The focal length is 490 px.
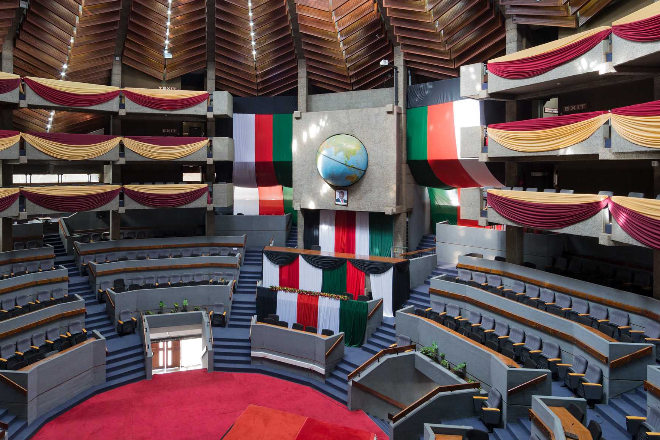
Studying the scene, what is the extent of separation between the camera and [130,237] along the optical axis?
24996mm

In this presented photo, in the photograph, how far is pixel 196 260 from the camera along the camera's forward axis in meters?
22.6

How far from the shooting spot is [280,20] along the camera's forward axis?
22519mm

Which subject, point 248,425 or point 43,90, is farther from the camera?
point 43,90

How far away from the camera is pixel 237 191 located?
28097 millimetres

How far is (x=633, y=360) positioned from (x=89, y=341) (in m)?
15.0

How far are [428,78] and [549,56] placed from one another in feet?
27.4

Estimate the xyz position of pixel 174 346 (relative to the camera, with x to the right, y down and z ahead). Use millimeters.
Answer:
(-6120, 4904, 18829)

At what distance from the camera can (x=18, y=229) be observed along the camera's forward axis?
23.2m

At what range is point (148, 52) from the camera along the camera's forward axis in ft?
76.4

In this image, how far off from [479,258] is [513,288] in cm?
224

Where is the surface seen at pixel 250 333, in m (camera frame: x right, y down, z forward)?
(-3.17, 4.31, 18.99)

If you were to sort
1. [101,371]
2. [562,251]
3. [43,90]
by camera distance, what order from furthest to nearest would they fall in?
[562,251], [43,90], [101,371]

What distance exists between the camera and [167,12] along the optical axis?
21.3 metres

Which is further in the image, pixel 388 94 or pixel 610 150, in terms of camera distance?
pixel 388 94

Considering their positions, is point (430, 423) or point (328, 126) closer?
point (430, 423)

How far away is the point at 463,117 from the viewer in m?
21.6

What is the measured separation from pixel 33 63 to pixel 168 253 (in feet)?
36.8

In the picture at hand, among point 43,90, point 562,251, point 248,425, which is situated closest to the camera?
point 248,425

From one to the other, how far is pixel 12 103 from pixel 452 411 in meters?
19.2

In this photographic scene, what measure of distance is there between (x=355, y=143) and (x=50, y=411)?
53.1 ft

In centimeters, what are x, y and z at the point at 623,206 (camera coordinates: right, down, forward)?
(724, -43, 1391)

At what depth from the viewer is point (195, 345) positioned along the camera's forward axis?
19.1 m
